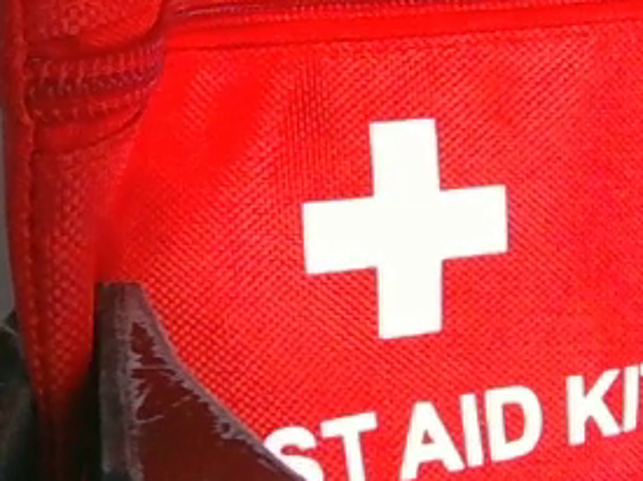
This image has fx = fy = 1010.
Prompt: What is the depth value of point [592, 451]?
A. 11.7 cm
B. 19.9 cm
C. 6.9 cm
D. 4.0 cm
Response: B

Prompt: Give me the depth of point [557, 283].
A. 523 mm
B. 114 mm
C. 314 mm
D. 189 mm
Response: D

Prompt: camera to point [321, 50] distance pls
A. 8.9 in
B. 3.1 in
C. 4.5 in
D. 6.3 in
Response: D

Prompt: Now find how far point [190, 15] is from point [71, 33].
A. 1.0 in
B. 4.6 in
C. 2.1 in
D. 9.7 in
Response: A

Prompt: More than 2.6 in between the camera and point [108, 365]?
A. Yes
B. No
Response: A

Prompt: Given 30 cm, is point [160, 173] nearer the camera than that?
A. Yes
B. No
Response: A

